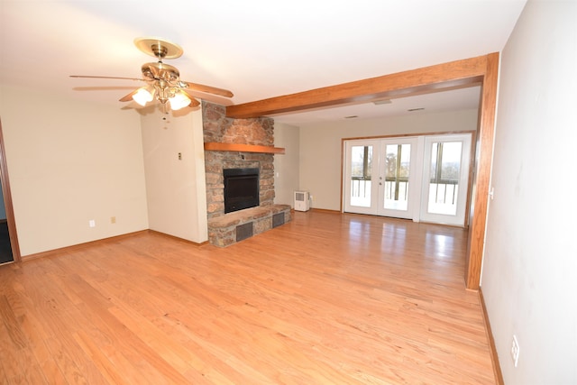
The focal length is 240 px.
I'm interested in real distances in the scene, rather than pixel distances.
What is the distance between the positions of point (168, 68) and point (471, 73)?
9.05ft

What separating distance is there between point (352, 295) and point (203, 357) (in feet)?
4.81

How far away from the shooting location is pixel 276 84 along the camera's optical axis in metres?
3.02

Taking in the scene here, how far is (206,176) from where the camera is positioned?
3.94 metres

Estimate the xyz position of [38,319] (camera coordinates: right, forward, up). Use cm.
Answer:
(-219, 208, -111)

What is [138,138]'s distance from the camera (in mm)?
4398

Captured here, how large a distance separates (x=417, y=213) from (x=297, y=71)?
427 cm

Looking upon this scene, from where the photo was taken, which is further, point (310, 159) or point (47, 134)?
point (310, 159)

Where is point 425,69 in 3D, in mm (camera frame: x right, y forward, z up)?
(1445, 2502, 1288)

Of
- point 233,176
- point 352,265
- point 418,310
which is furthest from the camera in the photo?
point 233,176

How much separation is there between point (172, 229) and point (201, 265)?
4.67ft

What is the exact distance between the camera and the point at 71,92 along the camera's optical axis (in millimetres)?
3297

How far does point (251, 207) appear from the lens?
5.10 meters

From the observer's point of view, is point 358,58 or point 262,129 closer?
point 358,58

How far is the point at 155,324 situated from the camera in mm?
2023

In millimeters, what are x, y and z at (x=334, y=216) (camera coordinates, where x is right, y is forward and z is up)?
(1126, 5891, -602)

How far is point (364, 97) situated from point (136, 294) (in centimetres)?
345

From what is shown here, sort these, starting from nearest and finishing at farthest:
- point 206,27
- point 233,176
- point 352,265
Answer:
1. point 206,27
2. point 352,265
3. point 233,176

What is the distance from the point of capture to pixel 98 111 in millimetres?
3885

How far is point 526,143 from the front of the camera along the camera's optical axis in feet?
4.54

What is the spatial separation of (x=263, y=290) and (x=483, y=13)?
9.60 feet

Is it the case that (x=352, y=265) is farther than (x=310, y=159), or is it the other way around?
(x=310, y=159)

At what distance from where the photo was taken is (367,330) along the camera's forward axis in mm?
1936
